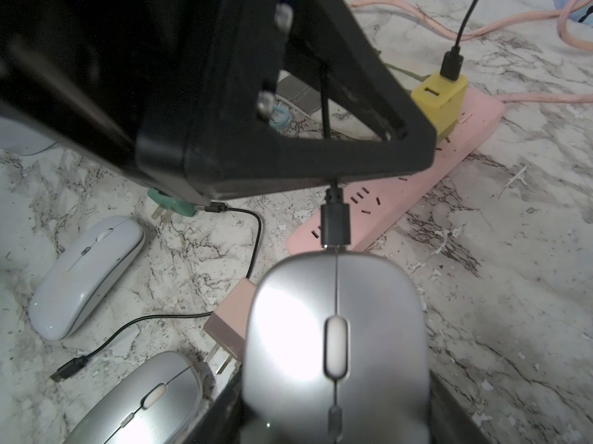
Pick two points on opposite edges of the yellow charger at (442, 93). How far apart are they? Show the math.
Real size: about 3.9 cm
Edges: (431, 75), (457, 118)
Apparent size = sqrt((457 - 431)^2 + (118 - 75)^2) = 50 px
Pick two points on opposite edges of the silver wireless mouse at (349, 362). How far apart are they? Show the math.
Real size: about 5.2 cm
Edges: (244, 362), (427, 362)
Apparent size = 427 - 244 = 183 px
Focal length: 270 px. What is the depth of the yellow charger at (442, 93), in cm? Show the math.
Depth = focal length * real size / apparent size = 270 * 3.9 / 50 = 21.1 cm
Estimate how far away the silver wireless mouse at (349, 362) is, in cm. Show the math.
Depth = focal length * real size / apparent size = 270 * 5.2 / 183 = 7.7 cm
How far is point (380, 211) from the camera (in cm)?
21.0
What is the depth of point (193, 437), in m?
0.07
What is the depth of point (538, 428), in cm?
16.3
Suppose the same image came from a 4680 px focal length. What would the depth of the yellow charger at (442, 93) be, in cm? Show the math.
Depth = focal length * real size / apparent size = 4680 * 3.9 / 50 = 365.0 cm
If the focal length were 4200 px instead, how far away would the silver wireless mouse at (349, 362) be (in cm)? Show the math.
Depth = focal length * real size / apparent size = 4200 * 5.2 / 183 = 119.3 cm
